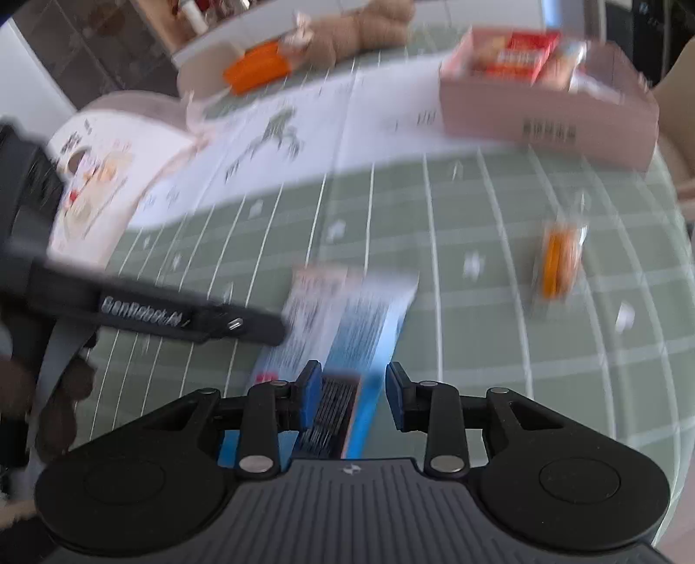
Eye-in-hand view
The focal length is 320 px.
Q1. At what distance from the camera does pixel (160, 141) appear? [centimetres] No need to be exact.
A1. The depth is 43 cm.

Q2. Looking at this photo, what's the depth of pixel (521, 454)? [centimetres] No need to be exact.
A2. The camera is 5 cm from pixel (521, 454).

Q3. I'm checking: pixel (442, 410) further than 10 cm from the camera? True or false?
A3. false

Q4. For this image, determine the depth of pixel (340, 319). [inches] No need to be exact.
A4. It's roughly 8 in from the lens.

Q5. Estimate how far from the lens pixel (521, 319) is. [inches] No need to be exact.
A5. Approximately 7 in.

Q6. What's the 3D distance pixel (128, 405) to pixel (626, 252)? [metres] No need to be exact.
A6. I'd say 0.42 m.

